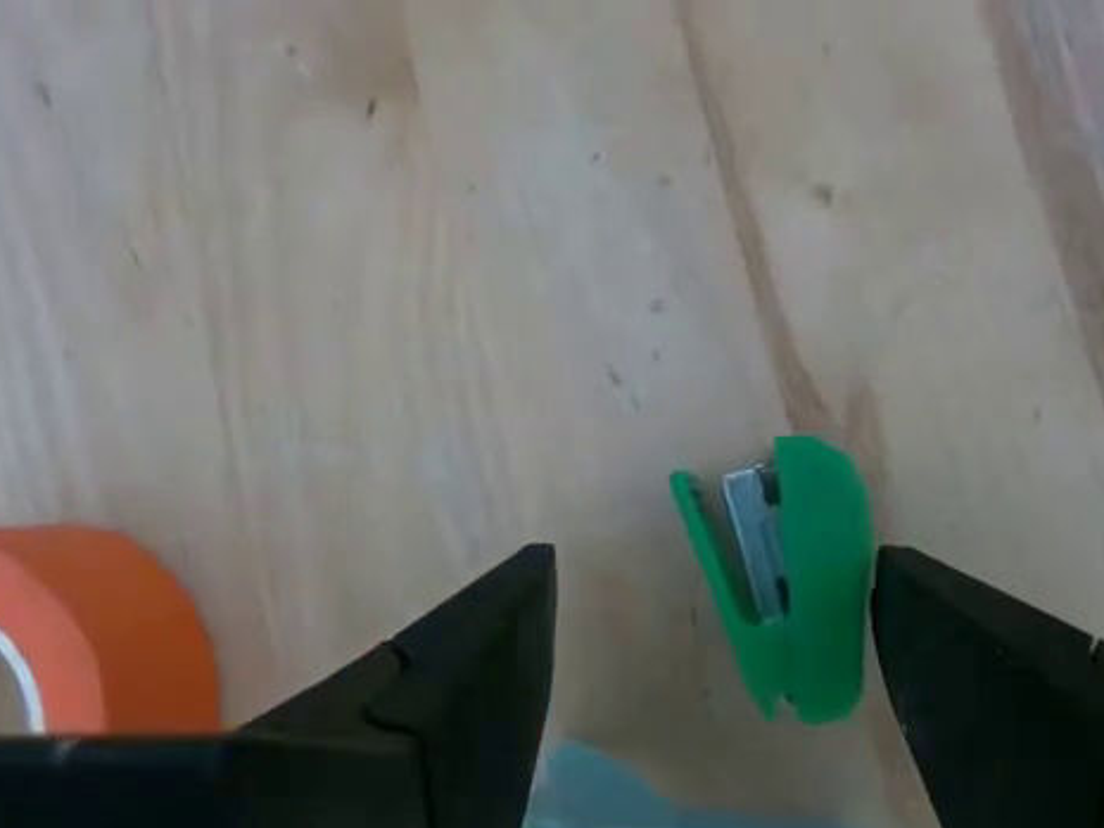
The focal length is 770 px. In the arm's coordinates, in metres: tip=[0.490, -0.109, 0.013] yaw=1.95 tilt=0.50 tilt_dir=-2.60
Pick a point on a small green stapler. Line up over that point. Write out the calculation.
Small green stapler: pixel (787, 577)
Going straight down, the gripper lands at: (708, 568)
Error right in the picture ≈ 0.011 m
Error up in the picture ≈ -0.001 m
Picture right, in the arm's axes = (cos(yaw), sin(yaw)) = (cos(1.95), sin(1.95)) = (-0.370, 0.929)
Picture up, in the arm's axes = (-sin(yaw), cos(yaw)) = (-0.929, -0.370)
Move = error right × picture right + error up × picture up = 0.011 × (-0.370, 0.929) + (-0.001) × (-0.929, -0.370) = (-0.003, 0.011) m
Target = tip + move = (0.490, -0.109) + (-0.003, 0.011) = (0.487, -0.098) m
Distance to move = √((-0.003)² + 0.011²) = 0.011 m
Lined up before moving (within 0.02 m)? 0.011 < 0.02, so yes
